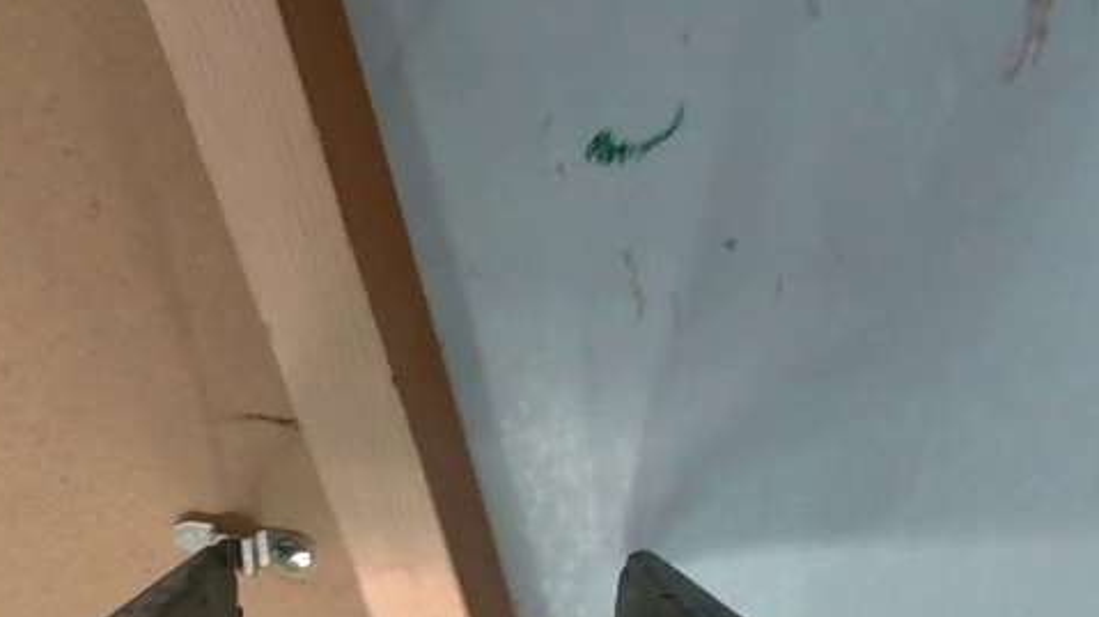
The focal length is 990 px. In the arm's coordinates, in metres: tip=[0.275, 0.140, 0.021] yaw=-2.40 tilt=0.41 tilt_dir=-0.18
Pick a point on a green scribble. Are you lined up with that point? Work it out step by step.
Green scribble: at (632, 138)
Going straight down, the gripper lands at: (424, 568)
Error right in the image ≈ 0.023 m
Error up in the image ≈ 0.063 m
Image right, in the arm's axes = (cos(yaw), sin(yaw)) = (cos(-2.40), sin(-2.40)) = (-0.737, -0.675)
Image up, in the arm's axes = (-sin(yaw), cos(yaw)) = (0.675, -0.737)
Move = error right × image right + error up × image up = 0.023 × (-0.737, -0.675) + 0.063 × (0.675, -0.737) = (0.026, -0.062) m
New position = tip + move = (0.275, 0.140) + (0.026, -0.062) = (0.301, 0.078) m
Length of the move = √(0.026² + (-0.062)²) = 0.067 m
Lined up (within 0.02 m)? 0.067 ≥ 0.02, so no
